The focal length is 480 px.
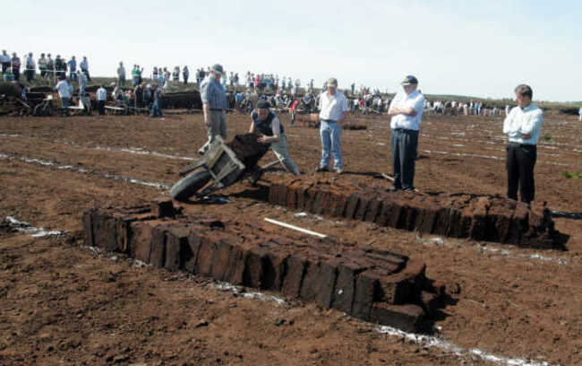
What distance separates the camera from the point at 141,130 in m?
18.5

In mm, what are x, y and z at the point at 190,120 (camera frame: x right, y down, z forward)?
(-5308, -3279, 25109)

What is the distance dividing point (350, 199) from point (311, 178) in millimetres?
1013

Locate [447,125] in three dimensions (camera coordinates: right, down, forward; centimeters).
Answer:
(1127, -417, 3438)

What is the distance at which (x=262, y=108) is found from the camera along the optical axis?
8.49m

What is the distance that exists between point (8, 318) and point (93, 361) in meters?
1.06

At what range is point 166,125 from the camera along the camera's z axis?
21.5m

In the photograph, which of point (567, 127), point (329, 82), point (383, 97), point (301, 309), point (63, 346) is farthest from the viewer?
point (383, 97)

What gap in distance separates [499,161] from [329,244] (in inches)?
446

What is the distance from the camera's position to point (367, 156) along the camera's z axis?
13.9 meters

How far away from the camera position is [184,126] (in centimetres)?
2153

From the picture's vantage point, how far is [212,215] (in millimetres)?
7016

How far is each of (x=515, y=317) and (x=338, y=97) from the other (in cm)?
664

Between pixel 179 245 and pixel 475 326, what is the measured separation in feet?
9.44

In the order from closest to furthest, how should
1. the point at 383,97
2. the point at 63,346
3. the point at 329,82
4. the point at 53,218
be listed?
1. the point at 63,346
2. the point at 53,218
3. the point at 329,82
4. the point at 383,97

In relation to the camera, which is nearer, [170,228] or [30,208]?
[170,228]

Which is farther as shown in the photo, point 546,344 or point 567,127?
point 567,127

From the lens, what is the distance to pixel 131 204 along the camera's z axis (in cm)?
739

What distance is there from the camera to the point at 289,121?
28.9 metres

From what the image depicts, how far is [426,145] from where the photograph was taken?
711 inches

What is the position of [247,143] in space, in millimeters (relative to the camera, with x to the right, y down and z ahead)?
(-736, -675, 8070)

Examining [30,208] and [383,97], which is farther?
[383,97]

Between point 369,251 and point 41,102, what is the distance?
23201 mm
